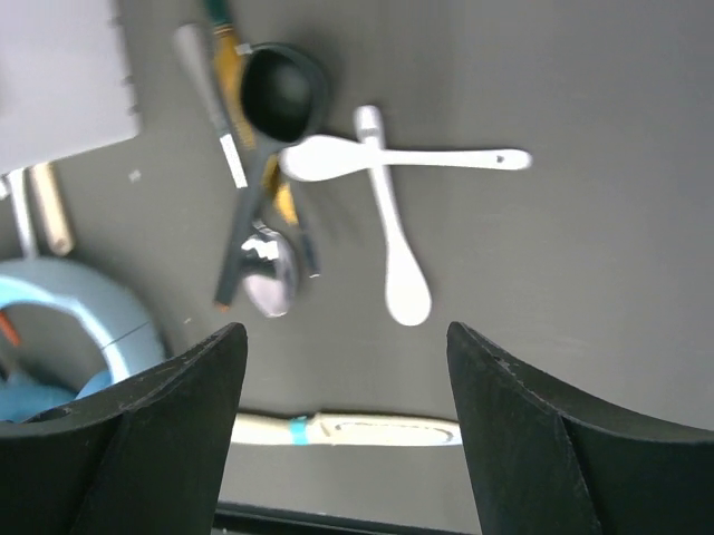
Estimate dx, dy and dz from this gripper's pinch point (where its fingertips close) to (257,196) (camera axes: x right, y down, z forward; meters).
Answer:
(-0.052, -0.062, 0.096)

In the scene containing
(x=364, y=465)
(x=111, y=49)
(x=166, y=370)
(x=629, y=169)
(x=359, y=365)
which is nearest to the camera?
(x=166, y=370)

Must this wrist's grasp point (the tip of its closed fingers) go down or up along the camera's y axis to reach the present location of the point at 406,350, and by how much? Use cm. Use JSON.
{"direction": "down", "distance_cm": 3.2}

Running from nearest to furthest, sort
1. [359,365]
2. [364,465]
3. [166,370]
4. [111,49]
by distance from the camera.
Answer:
1. [166,370]
2. [111,49]
3. [359,365]
4. [364,465]

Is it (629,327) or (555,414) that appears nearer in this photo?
(555,414)

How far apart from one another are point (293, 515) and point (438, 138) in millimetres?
347

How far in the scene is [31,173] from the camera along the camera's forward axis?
29.3 cm

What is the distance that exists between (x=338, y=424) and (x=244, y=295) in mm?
117

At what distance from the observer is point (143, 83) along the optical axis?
0.251 m

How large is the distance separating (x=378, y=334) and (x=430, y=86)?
0.154m

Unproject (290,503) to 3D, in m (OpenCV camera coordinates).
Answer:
(-0.058, 0.205, 0.383)

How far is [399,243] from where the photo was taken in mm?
254

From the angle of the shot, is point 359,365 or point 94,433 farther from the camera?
point 359,365

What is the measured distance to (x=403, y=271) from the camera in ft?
0.852

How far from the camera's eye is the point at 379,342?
0.292 meters

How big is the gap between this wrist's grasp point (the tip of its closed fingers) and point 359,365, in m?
0.161

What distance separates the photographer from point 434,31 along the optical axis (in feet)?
0.690

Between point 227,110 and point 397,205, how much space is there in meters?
0.111

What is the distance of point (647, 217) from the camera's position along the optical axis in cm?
22.5

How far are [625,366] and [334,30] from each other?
254mm

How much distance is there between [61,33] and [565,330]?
0.313 metres

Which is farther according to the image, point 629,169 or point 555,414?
point 629,169

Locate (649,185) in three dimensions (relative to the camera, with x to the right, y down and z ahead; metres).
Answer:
(0.148, -0.043, 0.219)

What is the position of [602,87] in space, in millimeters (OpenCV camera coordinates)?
(117, -87, 205)

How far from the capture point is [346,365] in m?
0.306

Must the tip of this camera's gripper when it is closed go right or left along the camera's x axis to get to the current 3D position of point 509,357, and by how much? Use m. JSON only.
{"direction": "right", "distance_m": 0.043}

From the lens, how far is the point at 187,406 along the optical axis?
95mm
